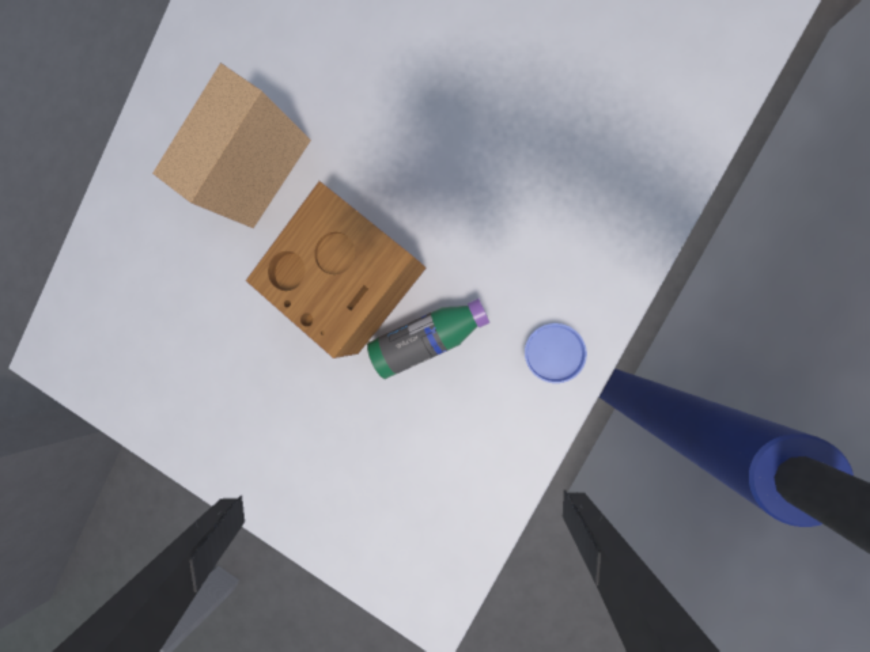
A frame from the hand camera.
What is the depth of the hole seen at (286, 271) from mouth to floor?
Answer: about 1.4 centimeters
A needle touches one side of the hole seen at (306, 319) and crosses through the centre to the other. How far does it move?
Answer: about 1.4 centimeters
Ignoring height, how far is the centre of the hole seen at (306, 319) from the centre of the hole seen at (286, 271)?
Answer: about 5.6 centimeters
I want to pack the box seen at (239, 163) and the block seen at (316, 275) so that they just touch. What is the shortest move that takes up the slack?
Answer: about 7.8 centimeters
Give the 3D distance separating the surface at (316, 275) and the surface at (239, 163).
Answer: about 14.6 centimeters
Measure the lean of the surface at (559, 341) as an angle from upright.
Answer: about 90 deg
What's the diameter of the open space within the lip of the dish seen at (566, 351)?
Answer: about 6.1 centimeters
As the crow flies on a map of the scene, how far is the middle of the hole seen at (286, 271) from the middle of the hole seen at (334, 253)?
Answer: about 5.6 centimeters
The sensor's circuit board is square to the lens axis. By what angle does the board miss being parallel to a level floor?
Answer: about 9 deg
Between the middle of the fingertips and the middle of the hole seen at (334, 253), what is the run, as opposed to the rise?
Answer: about 19.0 centimeters
